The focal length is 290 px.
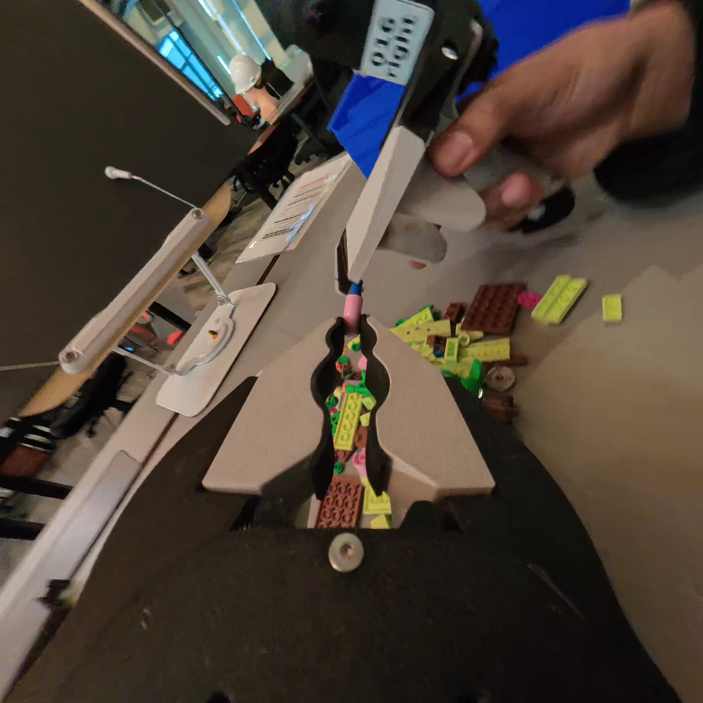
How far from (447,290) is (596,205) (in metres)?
0.119

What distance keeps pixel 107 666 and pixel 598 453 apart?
0.183 metres

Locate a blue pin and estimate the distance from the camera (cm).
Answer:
[356, 289], 13.4 cm

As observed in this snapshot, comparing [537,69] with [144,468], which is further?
[144,468]

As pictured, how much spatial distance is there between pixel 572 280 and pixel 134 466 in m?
0.510

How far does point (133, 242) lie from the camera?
0.310m

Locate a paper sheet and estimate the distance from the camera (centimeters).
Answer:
(300,213), 58.6 centimeters

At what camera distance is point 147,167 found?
32.2 cm

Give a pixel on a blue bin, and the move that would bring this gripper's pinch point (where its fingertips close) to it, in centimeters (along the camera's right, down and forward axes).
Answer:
(365, 125), offset (1.7, -26.7, 21.5)

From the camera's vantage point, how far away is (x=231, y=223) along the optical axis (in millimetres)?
4440

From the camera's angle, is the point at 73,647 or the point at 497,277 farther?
the point at 497,277

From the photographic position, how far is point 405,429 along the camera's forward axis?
7.8 centimetres

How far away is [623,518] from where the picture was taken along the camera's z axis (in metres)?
0.126

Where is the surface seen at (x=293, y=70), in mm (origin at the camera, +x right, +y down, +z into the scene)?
(-846, -4115, 4325)

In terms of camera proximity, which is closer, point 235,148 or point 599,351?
point 599,351

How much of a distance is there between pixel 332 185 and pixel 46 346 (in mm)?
497

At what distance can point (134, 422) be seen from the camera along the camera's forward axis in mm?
471

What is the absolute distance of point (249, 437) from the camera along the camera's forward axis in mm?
75

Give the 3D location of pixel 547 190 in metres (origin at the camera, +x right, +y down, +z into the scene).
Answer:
(0.116, -0.096, 0.175)

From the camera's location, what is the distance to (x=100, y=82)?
1.017 feet
